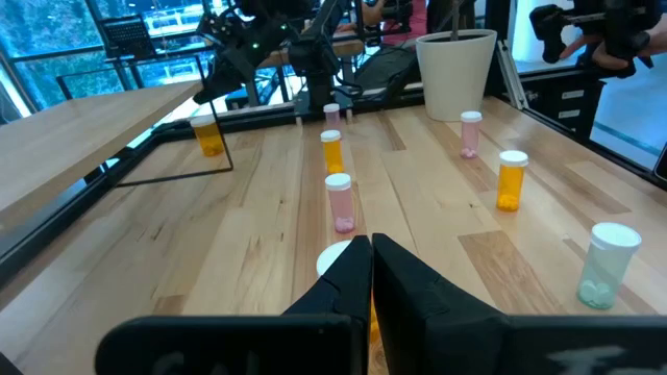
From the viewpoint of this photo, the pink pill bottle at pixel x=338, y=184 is 33.8 centimetres away.
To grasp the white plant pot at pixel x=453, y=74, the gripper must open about 10.9 centimetres.
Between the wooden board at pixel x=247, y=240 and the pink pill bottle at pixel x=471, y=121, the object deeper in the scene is the pink pill bottle.
